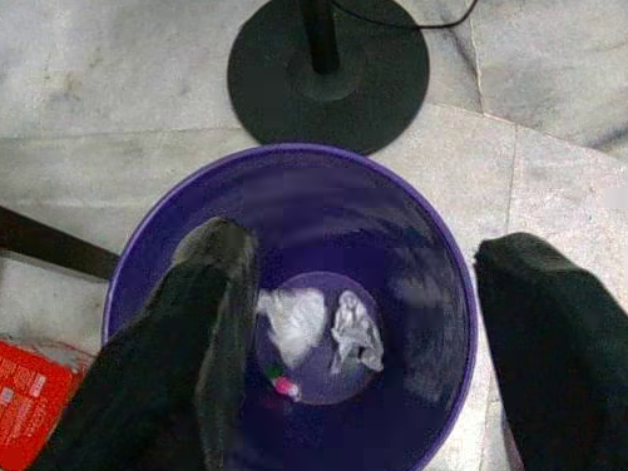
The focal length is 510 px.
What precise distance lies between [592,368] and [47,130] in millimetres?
815

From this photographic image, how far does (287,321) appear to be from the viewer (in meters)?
0.613

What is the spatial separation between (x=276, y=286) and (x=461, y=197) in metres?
0.268

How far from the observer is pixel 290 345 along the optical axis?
60.8 centimetres

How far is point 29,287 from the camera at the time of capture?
69.4 cm

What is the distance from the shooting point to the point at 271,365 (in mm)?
613

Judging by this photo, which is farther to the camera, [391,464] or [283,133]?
[283,133]

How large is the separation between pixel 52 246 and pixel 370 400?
0.376 metres

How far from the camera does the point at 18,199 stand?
0.725 metres

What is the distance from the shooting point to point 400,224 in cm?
42.4

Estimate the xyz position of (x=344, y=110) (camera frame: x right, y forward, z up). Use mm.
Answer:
(40, 676, 166)

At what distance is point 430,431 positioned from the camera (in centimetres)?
37.5

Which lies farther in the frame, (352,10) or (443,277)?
(352,10)

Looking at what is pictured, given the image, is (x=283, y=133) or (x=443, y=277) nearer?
(x=443, y=277)

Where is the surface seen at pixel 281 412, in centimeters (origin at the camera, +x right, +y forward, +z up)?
(-3.6, 55.9, -19.3)

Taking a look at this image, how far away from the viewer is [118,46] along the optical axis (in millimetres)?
752

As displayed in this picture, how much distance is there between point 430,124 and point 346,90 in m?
0.123
